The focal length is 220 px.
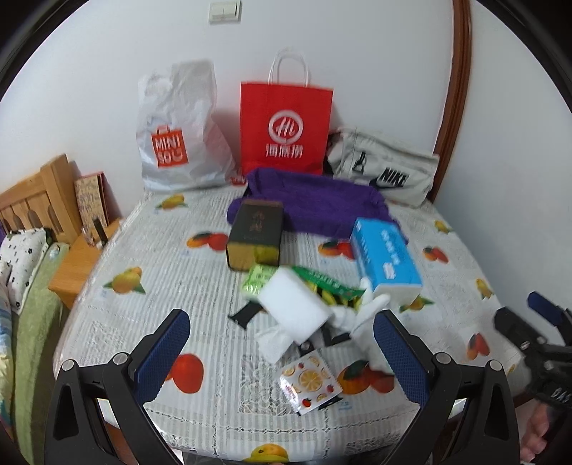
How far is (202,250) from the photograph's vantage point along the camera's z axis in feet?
1.241

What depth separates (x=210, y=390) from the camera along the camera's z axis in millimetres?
210

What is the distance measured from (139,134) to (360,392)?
67.5 cm

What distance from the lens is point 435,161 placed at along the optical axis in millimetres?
528

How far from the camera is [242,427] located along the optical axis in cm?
18.1

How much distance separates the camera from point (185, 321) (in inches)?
3.93

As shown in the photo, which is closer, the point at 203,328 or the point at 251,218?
the point at 203,328

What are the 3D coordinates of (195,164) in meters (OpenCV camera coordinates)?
(-0.205, -0.197, 0.461)

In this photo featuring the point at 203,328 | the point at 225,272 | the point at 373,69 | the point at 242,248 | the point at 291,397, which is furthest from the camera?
the point at 373,69

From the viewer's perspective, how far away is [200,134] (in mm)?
410

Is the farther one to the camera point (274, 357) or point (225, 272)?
point (225, 272)

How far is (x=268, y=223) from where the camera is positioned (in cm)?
34.7

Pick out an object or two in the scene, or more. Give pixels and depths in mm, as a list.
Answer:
- tabletop [150, 272]: 328 mm
- fruit-print sachet [309, 381]: 224 mm

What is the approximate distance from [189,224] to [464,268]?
652 millimetres

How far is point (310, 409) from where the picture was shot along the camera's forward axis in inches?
7.99

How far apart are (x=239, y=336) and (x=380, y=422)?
0.217 metres

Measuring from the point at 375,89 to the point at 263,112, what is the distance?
1.271ft

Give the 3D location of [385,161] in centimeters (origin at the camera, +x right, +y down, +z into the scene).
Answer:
(28.4, -23.8, 52.3)
